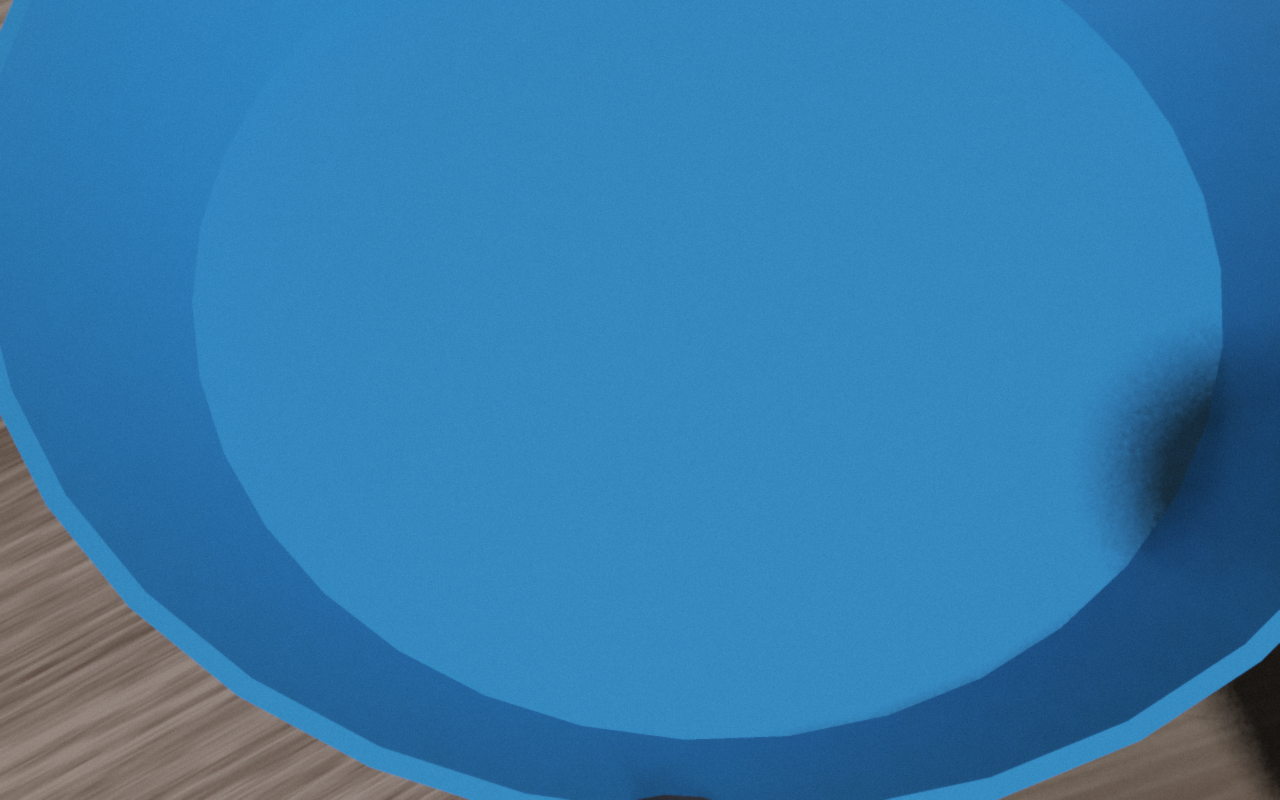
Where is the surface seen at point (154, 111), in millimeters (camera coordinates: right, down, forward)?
(-88, -52, 318)

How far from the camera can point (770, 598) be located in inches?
11.27

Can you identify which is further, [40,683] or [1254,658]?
[40,683]

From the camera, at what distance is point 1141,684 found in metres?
0.243

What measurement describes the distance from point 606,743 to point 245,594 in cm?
5.9

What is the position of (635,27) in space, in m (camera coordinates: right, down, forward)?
(-0.001, -0.073, 0.347)

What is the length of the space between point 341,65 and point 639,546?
118mm

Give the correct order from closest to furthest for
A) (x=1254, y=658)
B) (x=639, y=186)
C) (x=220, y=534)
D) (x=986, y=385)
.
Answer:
1. (x=1254, y=658)
2. (x=220, y=534)
3. (x=986, y=385)
4. (x=639, y=186)

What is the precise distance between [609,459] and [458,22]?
0.336 ft

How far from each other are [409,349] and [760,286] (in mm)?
64

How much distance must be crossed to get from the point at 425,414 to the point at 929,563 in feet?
0.293

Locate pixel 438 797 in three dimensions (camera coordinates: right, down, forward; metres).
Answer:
(-0.032, 0.062, 0.276)

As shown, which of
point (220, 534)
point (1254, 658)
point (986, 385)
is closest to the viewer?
point (1254, 658)

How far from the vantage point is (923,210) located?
0.324 meters

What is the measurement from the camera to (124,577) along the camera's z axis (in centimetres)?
24.4

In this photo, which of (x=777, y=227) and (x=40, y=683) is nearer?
(x=40, y=683)

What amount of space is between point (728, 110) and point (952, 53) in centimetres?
4.6

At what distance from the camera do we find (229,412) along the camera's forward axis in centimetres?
30.4

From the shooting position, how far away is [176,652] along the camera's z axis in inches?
11.35

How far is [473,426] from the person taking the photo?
0.992 ft

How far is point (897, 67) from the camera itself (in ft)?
1.119

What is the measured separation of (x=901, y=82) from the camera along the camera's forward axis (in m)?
0.339
